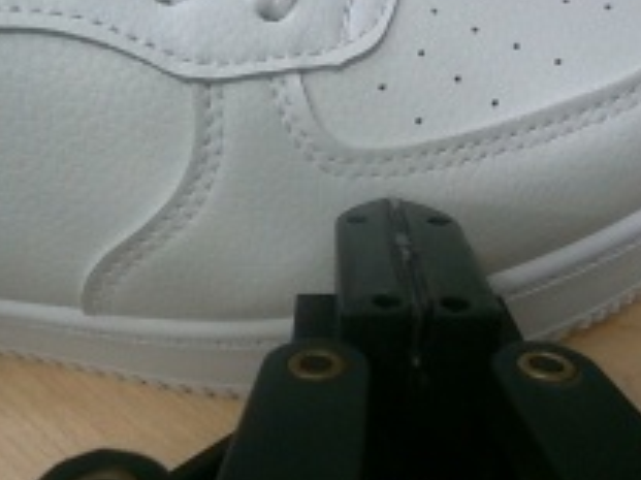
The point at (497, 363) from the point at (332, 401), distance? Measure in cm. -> 1.9 centimetres
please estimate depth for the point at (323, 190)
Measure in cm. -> 9.7 centimetres
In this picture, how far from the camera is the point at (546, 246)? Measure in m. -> 0.104 metres
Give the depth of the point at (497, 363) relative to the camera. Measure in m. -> 0.073 metres
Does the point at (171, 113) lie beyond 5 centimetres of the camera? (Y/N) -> Y
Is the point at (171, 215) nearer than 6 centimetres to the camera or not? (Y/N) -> N
